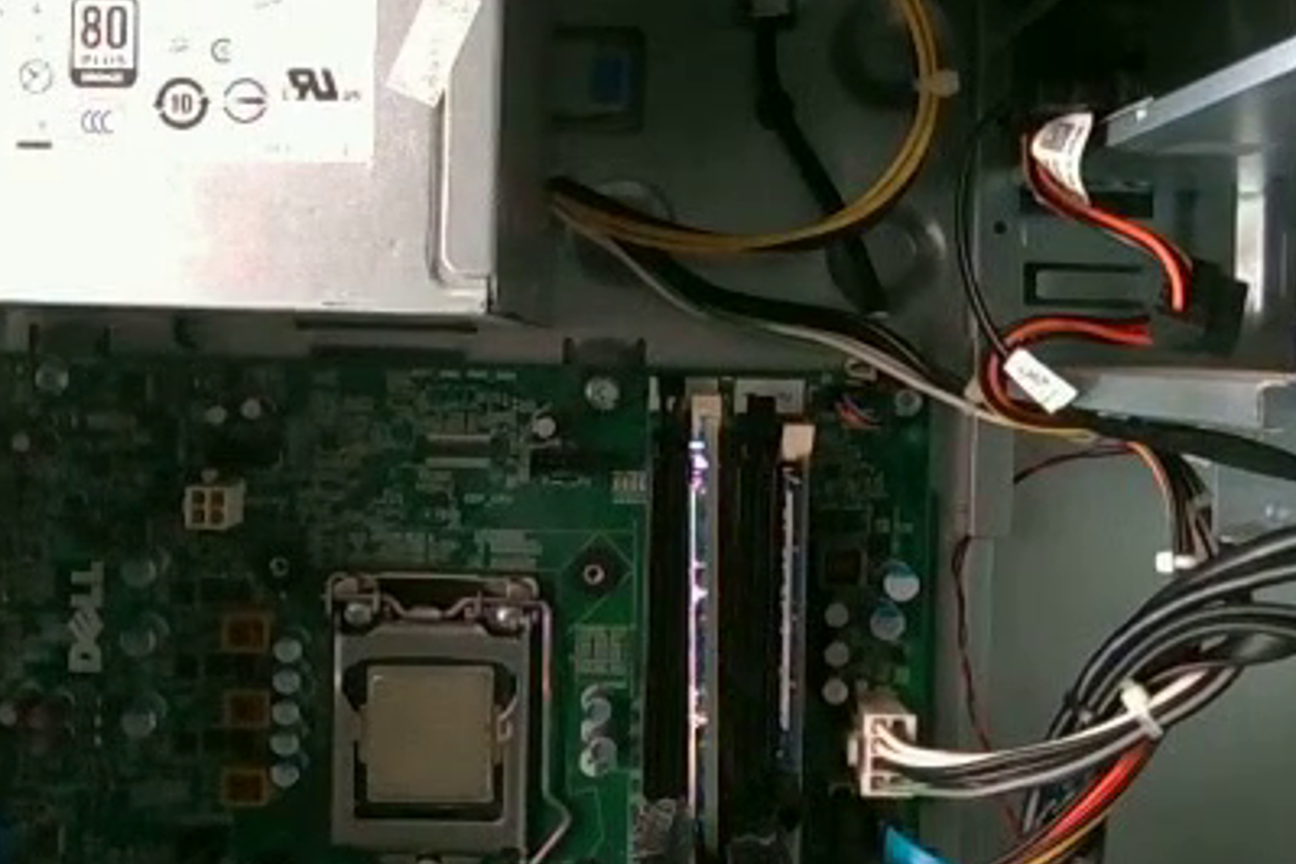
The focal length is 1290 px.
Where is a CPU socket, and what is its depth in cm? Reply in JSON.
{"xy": [433, 654], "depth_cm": 30.3}
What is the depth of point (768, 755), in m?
0.294
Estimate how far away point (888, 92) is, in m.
0.319
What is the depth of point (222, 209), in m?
0.166
